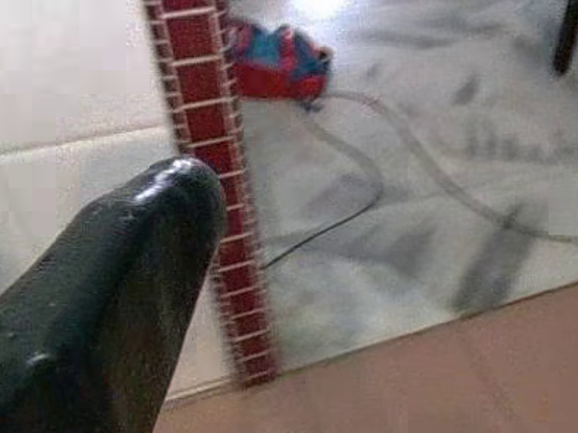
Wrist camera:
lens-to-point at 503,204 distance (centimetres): 113
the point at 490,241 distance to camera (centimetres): 107
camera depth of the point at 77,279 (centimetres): 7
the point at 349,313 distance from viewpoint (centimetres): 99
